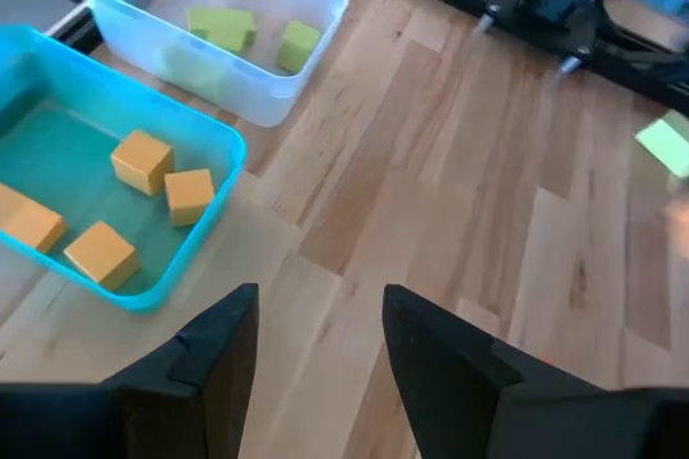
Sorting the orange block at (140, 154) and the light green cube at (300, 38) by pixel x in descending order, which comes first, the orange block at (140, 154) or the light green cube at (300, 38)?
the light green cube

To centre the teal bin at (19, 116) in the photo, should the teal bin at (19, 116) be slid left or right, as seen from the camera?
right

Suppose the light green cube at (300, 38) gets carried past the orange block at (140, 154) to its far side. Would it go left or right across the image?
left

